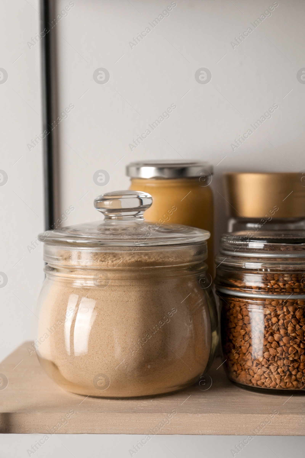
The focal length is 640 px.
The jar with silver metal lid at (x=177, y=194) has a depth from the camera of 53 centimetres.
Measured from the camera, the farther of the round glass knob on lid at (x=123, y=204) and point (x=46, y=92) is point (x=46, y=92).
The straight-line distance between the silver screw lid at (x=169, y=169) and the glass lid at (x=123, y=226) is 8 centimetres.
